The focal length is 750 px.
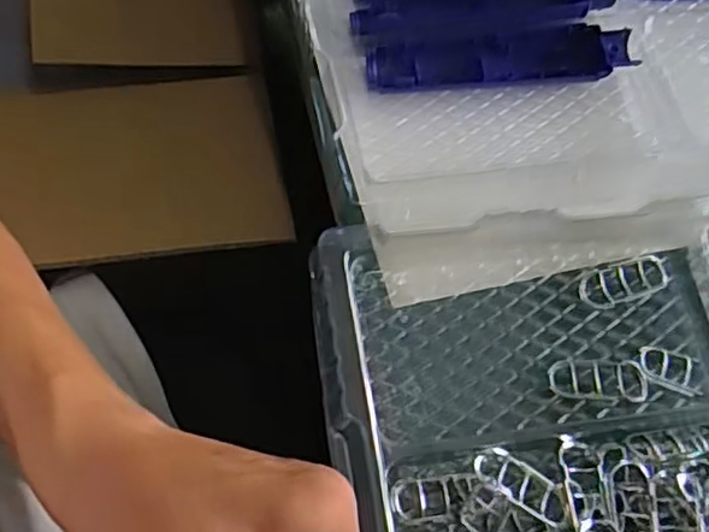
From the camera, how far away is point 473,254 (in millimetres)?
421

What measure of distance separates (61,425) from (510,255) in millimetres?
259

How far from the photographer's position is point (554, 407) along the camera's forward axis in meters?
0.40

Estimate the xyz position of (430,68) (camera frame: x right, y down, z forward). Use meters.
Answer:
(0.048, -0.125, 0.474)

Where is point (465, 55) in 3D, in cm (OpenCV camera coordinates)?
(7.0, -13.4, 47.8)

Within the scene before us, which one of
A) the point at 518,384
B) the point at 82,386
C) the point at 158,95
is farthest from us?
the point at 158,95

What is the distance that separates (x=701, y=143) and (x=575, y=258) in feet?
0.38

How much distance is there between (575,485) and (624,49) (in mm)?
279

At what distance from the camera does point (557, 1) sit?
0.49 metres

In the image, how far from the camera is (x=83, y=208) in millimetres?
751

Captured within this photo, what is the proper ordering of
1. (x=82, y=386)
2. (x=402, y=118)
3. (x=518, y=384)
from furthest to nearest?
(x=402, y=118)
(x=518, y=384)
(x=82, y=386)

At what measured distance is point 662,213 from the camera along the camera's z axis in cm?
44.2

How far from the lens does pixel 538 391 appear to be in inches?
15.77

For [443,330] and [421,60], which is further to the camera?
[421,60]

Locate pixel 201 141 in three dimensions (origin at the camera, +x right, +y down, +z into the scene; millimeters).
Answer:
(-145, -118, 703)

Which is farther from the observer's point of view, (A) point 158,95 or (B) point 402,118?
(A) point 158,95

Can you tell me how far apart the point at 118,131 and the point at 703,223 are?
20.16 inches

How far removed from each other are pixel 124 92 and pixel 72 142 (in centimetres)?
8.2

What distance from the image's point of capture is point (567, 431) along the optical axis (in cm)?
38.3

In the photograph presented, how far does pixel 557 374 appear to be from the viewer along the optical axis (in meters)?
0.40

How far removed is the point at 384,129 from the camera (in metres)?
0.46

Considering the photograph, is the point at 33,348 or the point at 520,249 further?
the point at 520,249

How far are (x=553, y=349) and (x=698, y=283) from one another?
102 mm
